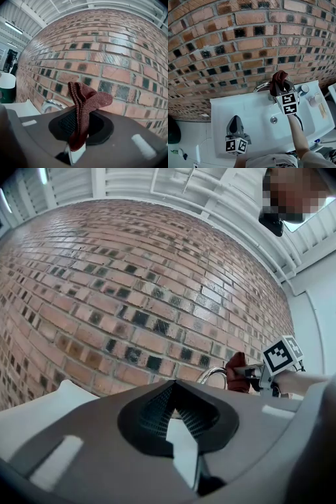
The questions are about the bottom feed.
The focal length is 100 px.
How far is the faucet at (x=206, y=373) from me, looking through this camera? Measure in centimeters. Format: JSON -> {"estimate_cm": 25.2}
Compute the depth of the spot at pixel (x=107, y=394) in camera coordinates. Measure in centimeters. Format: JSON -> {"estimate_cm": 25.8}
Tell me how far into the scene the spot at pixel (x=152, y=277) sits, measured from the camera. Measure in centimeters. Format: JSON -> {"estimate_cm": 36.6}
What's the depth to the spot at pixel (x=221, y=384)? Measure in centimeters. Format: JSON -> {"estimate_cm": 35.3}
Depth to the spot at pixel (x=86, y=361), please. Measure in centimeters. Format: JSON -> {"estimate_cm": 26.1}
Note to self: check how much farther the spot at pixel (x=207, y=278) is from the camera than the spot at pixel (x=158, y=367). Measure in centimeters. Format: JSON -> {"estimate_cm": 12.6}
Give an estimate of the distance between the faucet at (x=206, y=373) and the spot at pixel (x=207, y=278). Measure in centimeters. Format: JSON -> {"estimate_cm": 44.8}
